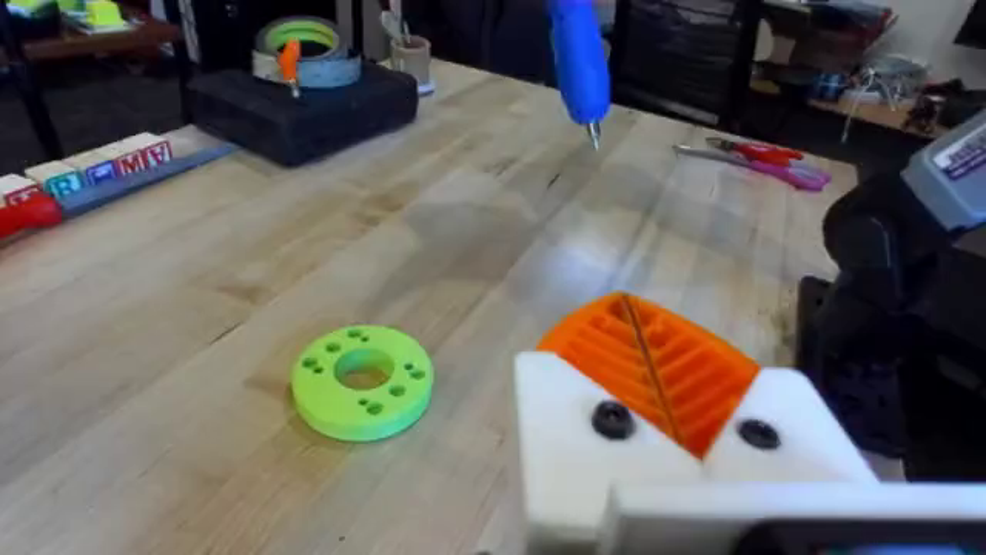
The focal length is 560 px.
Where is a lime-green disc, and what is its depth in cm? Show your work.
Location: (364, 372)
Opposite edges: (291, 383), (432, 383)
Size in pixels = 432 − 291 = 141 px
Actual size ≈ 8.6 cm
Distance from the camera = focal length × actual size ÷ size in pixels = 560 × 8.6 ÷ 141 = 34.2 cm
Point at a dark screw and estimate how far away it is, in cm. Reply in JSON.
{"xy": [610, 417], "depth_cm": 11.3}
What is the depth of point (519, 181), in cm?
65.7
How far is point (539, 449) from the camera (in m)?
0.10
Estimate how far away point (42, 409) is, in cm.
33.3
